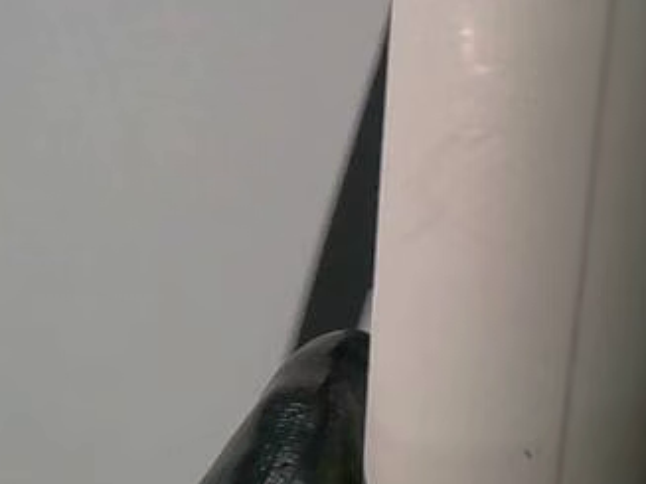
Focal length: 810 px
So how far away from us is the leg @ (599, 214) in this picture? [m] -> 0.055
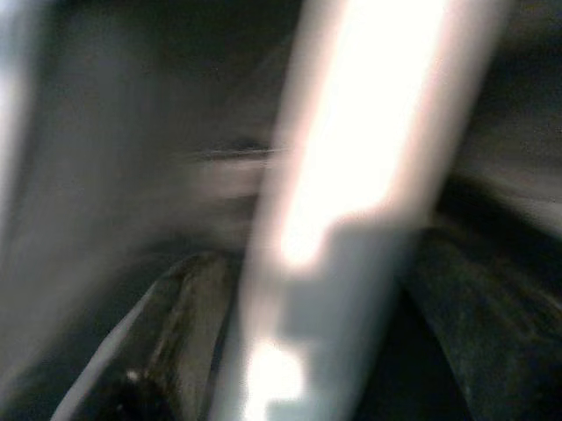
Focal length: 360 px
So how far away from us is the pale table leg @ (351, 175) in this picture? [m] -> 0.083
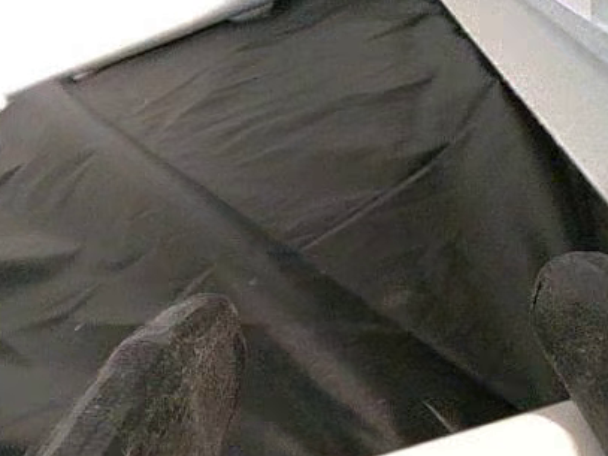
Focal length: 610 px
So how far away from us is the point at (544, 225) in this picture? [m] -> 0.204
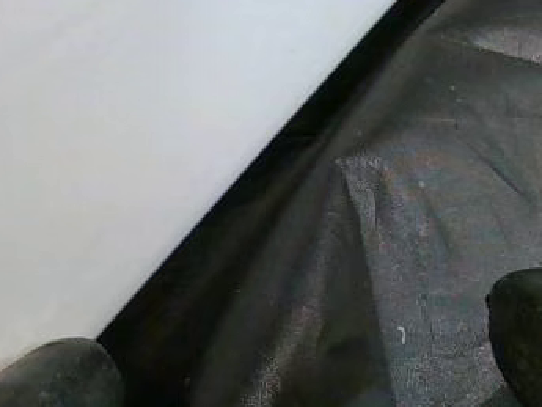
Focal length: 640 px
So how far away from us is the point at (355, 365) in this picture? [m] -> 0.141
